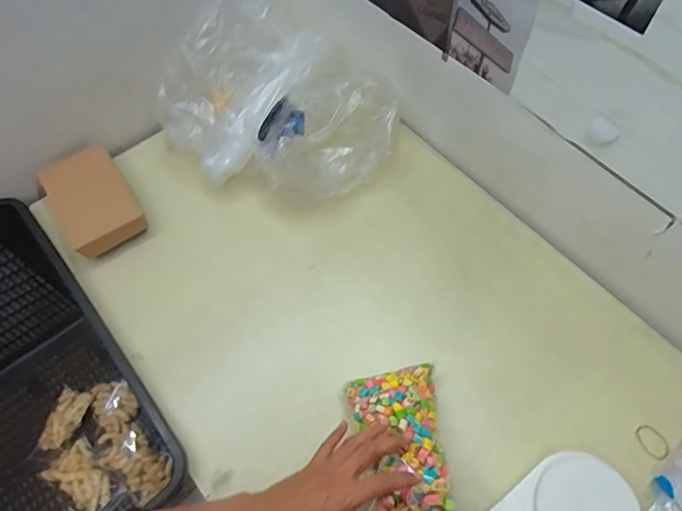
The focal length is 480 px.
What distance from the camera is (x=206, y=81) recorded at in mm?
838

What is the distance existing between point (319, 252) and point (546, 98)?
0.391 m

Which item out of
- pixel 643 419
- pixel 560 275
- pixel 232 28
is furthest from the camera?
pixel 232 28

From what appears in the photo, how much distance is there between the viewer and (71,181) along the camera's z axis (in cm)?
79.8

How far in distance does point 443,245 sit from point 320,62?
0.377m

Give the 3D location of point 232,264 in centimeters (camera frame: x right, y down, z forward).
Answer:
(-16.9, 1.4, 76.2)

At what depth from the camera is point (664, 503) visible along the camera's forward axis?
560 mm

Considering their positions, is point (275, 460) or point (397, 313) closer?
point (275, 460)

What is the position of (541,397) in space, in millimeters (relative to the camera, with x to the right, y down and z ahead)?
(274, 194, 650)

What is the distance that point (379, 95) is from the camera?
75.8 cm

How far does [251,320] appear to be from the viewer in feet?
2.391

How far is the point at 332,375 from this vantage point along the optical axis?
0.692 m

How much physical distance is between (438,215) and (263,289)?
0.305 meters

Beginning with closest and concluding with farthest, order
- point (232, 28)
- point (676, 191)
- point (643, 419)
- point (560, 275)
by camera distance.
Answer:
point (676, 191), point (643, 419), point (560, 275), point (232, 28)

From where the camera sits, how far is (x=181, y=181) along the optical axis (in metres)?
0.833

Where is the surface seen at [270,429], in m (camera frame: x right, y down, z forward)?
(-0.095, 0.237, 0.664)

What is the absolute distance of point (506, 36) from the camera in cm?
58.6

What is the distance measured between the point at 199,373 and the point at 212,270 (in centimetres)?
16.1

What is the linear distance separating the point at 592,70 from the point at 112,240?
0.701 meters

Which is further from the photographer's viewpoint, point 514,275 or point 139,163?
point 139,163

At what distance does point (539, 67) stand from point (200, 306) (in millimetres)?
569

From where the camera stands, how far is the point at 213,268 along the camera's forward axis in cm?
76.4

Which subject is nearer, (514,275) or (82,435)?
(514,275)
